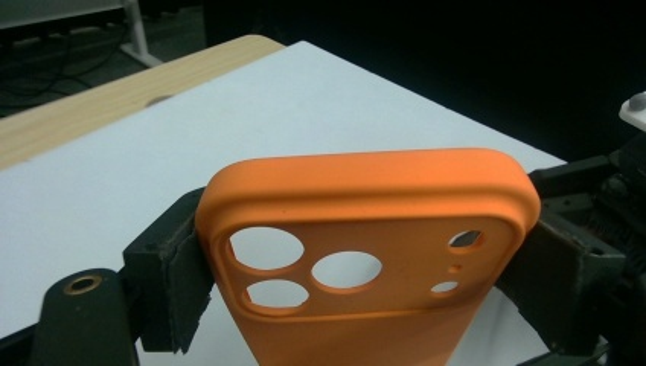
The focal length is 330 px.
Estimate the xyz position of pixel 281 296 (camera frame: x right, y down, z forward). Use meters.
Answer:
(-0.030, 0.080, 0.234)

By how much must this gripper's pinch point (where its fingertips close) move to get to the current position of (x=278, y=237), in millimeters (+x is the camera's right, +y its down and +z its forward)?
(-46, 36, 154)

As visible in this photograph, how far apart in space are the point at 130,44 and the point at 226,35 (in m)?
0.607

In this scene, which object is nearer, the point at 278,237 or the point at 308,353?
the point at 308,353

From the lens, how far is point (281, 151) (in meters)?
0.339

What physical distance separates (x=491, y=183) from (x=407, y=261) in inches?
1.00

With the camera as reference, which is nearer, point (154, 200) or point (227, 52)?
point (154, 200)

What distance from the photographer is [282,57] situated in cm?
47.8

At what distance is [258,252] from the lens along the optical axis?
25.5 centimetres

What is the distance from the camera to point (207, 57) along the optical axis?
0.489 m

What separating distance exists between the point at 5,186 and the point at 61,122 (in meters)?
0.114

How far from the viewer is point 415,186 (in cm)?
6.5

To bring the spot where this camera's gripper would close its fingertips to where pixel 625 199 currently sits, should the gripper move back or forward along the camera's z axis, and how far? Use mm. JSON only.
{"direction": "forward", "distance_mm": 57}

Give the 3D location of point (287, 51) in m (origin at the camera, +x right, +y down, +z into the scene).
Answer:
(-0.054, -0.198, 0.496)

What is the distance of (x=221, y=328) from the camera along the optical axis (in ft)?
0.696

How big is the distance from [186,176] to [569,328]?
0.942 feet

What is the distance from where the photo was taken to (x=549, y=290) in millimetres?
73

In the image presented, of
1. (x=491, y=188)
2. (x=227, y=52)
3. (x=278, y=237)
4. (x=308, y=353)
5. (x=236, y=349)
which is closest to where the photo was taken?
(x=491, y=188)

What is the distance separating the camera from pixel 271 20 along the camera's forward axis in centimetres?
145.6

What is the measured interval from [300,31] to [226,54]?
837mm

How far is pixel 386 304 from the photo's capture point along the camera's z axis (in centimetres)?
8.9

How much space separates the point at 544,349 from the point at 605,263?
0.234 metres

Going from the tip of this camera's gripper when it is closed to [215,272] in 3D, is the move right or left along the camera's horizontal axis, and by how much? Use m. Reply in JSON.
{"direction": "left", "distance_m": 0.035}

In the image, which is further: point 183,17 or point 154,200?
point 183,17

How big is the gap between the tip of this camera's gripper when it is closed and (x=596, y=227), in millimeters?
155

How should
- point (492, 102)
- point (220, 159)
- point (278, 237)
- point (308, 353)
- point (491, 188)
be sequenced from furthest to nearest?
point (492, 102) > point (220, 159) > point (278, 237) > point (308, 353) > point (491, 188)

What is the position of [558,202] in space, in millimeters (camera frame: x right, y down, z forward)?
(133, 11, 186)
